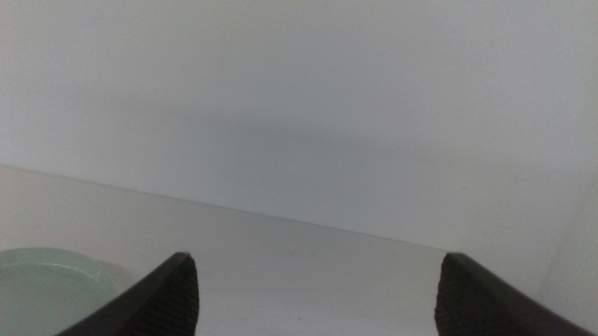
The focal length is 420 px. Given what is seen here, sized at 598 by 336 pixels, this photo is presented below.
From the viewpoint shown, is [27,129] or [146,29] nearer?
[146,29]

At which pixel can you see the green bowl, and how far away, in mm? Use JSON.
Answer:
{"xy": [47, 279], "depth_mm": 474}

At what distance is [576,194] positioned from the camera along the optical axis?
2.040 ft

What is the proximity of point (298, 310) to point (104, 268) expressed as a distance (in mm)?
231

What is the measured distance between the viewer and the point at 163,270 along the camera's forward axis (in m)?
0.10

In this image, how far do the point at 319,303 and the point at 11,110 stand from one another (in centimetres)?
58.7

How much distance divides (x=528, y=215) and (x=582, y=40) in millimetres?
257

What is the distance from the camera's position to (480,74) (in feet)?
1.89

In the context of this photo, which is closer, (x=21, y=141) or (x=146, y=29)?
(x=146, y=29)

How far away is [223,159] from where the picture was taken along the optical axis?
674mm

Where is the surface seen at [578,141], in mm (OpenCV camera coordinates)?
(390, -37, 593)

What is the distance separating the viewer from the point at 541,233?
65.3 cm

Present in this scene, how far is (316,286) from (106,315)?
48.8 centimetres

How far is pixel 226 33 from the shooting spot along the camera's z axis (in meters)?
0.59

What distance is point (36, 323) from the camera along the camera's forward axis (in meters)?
0.42

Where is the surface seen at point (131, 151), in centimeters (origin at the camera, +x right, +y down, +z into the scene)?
(-27.4, -2.6, 69.2)

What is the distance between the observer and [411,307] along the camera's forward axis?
1.784ft

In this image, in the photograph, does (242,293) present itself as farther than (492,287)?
Yes
